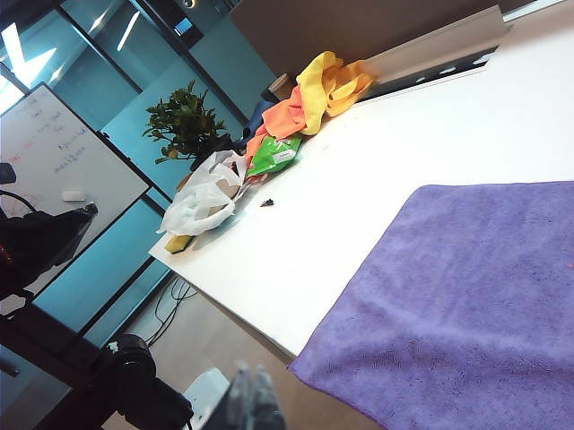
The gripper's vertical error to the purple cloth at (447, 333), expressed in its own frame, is 19.8cm down.
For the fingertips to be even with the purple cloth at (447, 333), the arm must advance 19.4cm.
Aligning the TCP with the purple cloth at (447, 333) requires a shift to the right.
